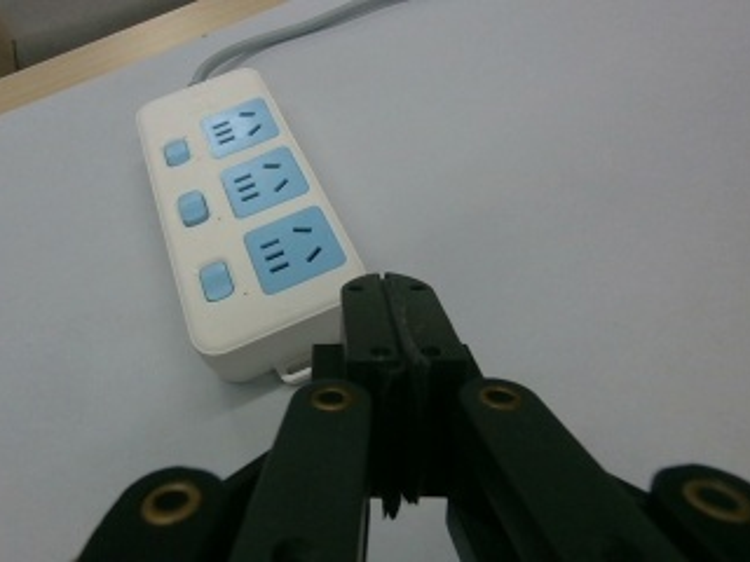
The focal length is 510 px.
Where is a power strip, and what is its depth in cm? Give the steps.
Position in the image: (247, 223)
Edge pixels: (170, 259), (328, 201)
Size in pixels = sqrt((328 - 170)**2 + (259 - 201)**2) = 168 px
Physical size ~ 7.0 cm
Depth = focal length * physical size / size in pixels = 510 * 7.0 / 168 = 21.2 cm
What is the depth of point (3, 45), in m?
1.73
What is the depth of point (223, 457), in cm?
19.0
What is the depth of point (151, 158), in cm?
24.7
